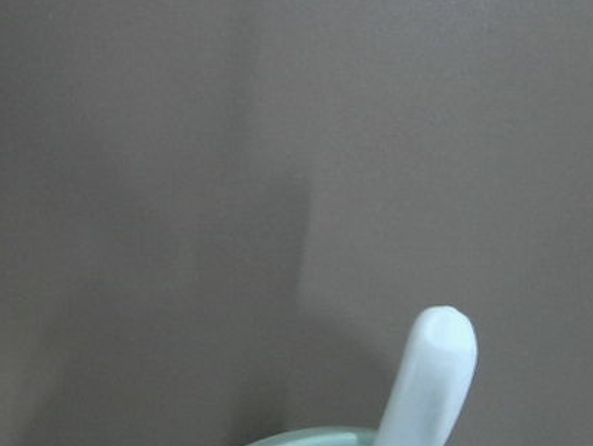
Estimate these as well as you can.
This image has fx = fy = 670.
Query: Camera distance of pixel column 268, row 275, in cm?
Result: 22.0 cm
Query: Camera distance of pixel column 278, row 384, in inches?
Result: 8.7 in
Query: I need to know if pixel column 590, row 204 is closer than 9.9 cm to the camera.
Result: no
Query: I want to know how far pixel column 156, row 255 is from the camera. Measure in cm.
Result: 21.4 cm
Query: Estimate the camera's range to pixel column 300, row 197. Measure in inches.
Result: 8.8 in
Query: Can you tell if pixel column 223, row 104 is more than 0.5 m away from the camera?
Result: no
